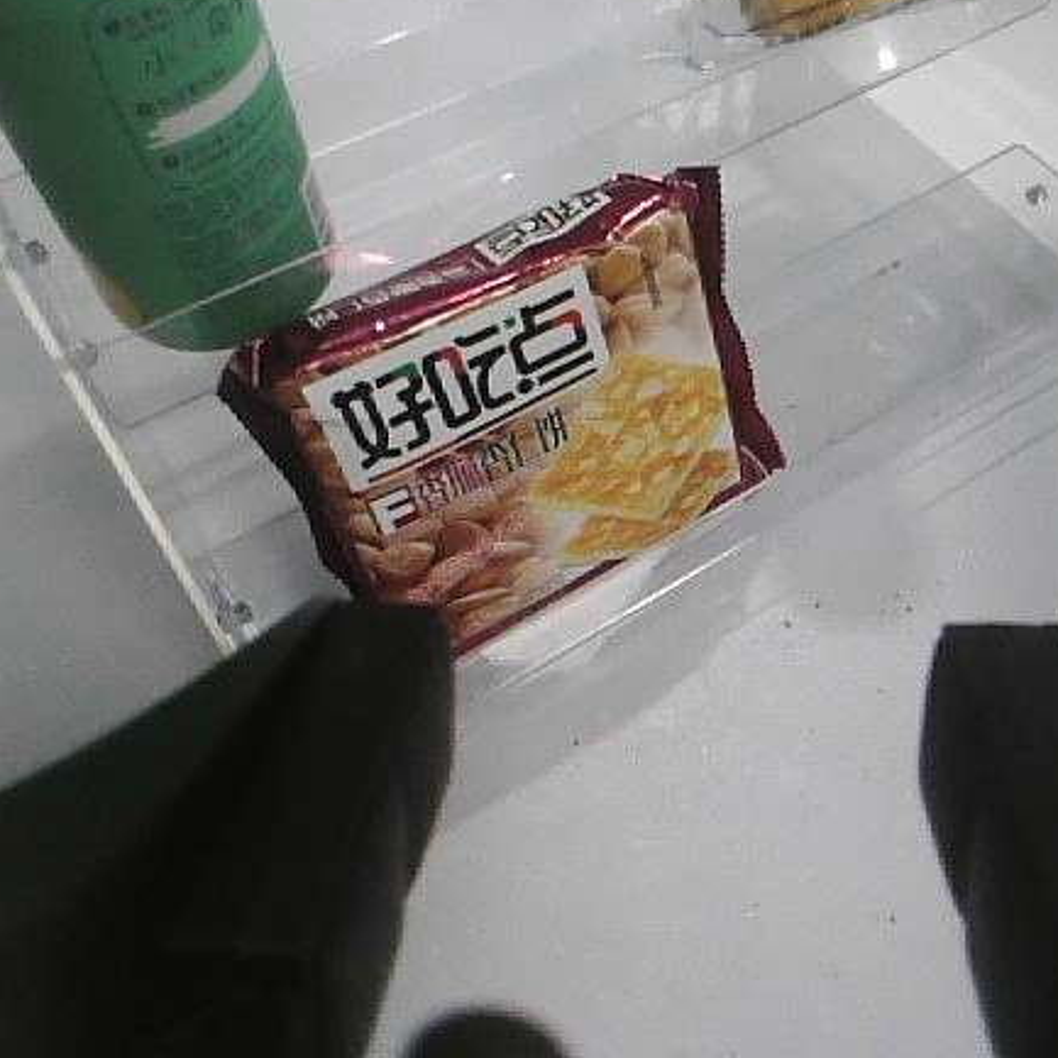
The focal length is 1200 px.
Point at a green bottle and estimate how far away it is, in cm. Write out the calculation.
Position in the image: (96, 6)
Endpoints: (10, 138), (269, 50)
Size in pixels = √((269 - 10)² + (138 - 50)²) = 274 px
Physical size ≈ 6.2 cm
Distance from the camera = focal length × physical size / size in pixels = 1200 × 6.2 / 274 = 27.2 cm
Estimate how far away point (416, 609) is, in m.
0.11
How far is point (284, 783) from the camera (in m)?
0.09
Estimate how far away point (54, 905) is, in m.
0.07
